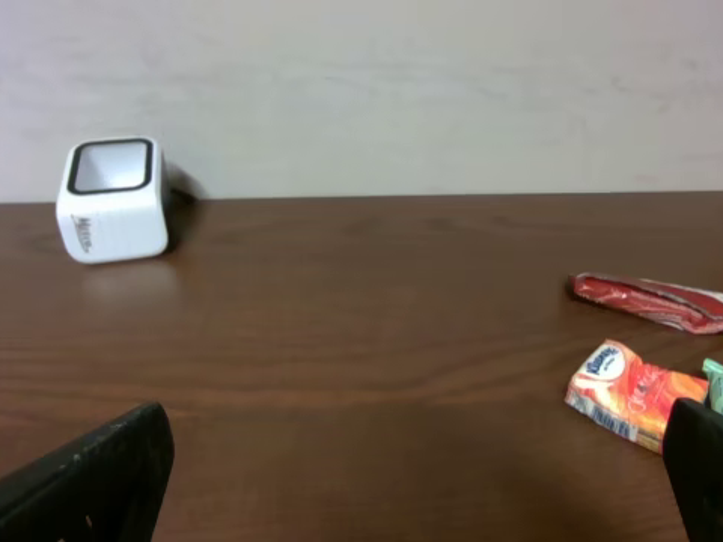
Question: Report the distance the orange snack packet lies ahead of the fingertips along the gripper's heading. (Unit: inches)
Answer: About 6.9 in.

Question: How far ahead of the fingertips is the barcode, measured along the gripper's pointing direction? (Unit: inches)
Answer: About 6.6 in.

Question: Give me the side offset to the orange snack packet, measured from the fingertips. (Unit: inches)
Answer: Right by 5.2 in.

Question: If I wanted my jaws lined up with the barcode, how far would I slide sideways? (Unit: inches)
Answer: Right by 4.8 in.

